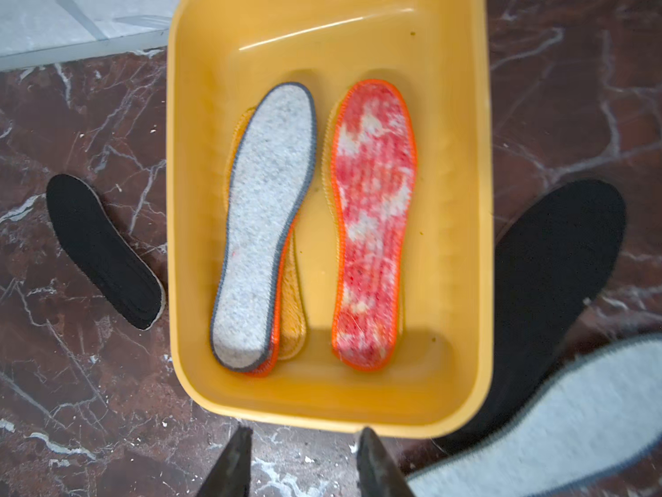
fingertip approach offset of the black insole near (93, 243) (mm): 278
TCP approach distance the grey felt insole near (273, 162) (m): 0.229
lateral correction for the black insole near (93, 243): left
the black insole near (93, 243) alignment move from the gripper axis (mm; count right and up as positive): -258, -51
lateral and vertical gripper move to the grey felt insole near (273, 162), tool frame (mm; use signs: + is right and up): -28, 46
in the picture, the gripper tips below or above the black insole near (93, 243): below
